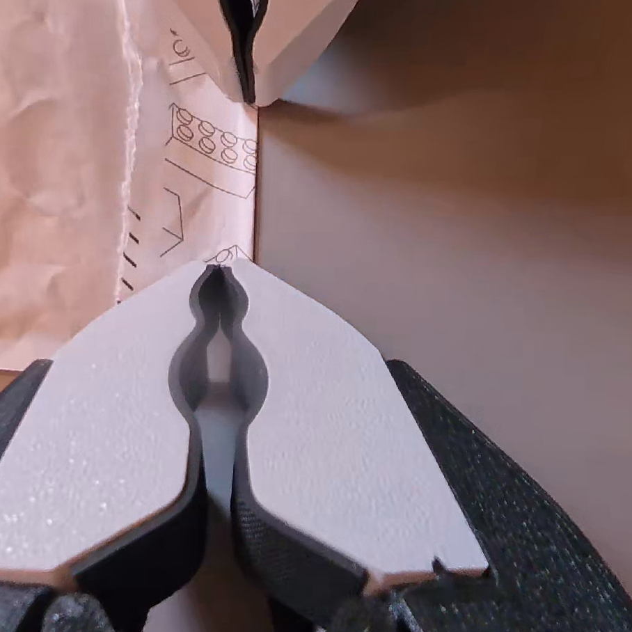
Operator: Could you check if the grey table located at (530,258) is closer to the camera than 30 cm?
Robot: Yes
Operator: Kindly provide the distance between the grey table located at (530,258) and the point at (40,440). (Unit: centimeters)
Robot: Around 12.4 cm, point to point.
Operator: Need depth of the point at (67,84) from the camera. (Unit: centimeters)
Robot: Estimated at 12.5 cm.
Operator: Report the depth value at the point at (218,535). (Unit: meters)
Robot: I'd estimate 0.137 m.
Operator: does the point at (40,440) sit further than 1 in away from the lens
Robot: Yes
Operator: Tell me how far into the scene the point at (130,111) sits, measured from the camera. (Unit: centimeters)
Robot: Around 13.5 cm.
